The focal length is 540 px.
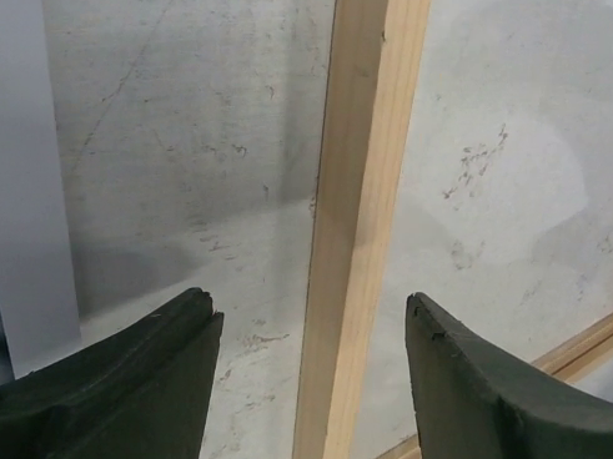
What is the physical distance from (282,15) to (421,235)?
112 mm

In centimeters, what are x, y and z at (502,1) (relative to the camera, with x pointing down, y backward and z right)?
(-7.7, -18.0, 6.6)

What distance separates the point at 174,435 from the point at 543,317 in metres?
0.29

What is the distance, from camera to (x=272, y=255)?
0.578 ft

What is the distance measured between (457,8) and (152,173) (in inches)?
4.24

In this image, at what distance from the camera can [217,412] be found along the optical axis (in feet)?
0.65

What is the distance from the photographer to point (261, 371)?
0.20 metres

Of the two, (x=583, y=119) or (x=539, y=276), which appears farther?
(x=539, y=276)

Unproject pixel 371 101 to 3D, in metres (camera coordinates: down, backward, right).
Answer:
(-0.033, -0.141, 0.017)

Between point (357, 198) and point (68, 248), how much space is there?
77mm

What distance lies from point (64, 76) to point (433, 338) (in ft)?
0.31

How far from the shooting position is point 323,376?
0.20 metres

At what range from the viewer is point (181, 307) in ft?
0.41

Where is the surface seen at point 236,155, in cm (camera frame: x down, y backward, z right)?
(-2.0, -15.0, -1.9)

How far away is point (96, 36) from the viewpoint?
115mm

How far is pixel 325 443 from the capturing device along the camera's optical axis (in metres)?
0.22

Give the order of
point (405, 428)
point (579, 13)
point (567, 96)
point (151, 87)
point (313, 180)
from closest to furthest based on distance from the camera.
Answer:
point (151, 87)
point (313, 180)
point (579, 13)
point (567, 96)
point (405, 428)

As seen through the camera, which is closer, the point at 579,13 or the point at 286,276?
the point at 286,276

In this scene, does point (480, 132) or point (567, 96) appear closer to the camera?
point (480, 132)

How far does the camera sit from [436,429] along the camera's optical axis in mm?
103

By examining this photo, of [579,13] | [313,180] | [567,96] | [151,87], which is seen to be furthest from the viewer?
[567,96]

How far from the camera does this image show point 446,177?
0.686ft

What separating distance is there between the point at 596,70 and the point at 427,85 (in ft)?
0.35
